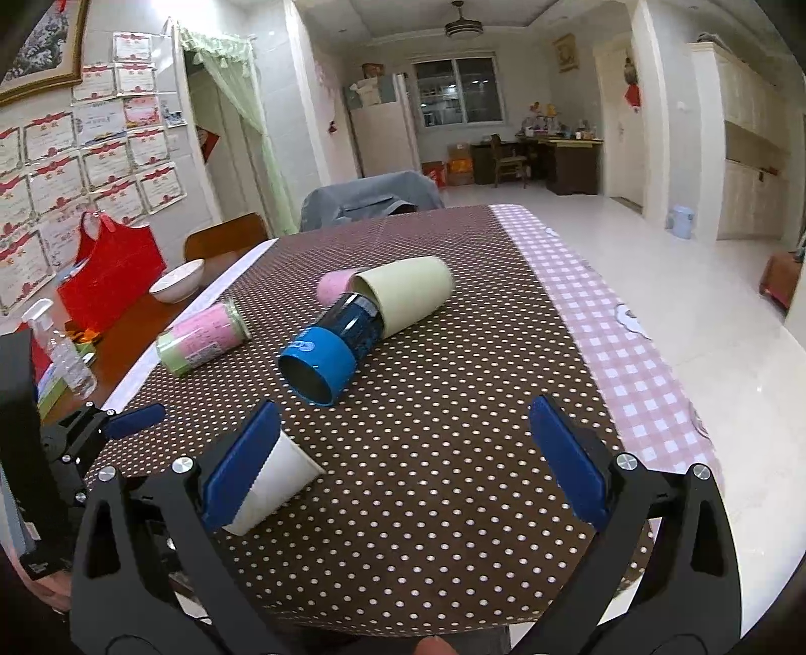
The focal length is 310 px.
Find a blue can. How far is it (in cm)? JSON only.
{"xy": [317, 365], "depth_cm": 25.0}
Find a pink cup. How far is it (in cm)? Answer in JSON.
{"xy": [334, 282], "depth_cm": 38.2}
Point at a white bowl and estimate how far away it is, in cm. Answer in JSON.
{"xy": [180, 282], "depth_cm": 58.5}
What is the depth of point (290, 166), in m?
2.161
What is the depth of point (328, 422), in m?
0.262
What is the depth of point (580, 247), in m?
2.035
